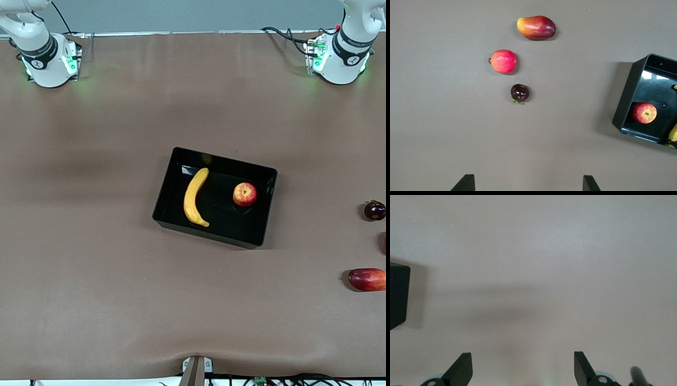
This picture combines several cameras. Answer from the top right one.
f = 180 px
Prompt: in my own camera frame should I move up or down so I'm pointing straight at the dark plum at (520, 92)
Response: Shift up, then it points at the dark plum at (520, 92).

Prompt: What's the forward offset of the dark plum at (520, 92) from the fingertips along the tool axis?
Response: About 42.8 cm.

